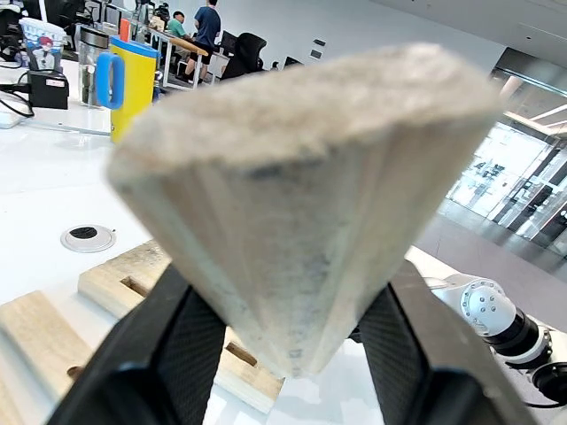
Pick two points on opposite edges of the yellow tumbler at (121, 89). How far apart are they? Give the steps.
Real span ≈ 11.1 cm
Opposite edges: (95, 86), (152, 94)
Span in pixels = sqrt((152 - 95)^2 + (94 - 86)^2) = 58 px
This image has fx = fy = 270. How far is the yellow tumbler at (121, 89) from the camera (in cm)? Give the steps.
Depth = focal length * real span / span in pixels = 270 * 11.1 / 58 = 51.7 cm
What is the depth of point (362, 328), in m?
0.083
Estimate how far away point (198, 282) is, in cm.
6.2
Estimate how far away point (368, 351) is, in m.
0.077
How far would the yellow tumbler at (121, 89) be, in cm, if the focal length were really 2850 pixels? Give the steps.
Depth = focal length * real span / span in pixels = 2850 * 11.1 / 58 = 545.4 cm
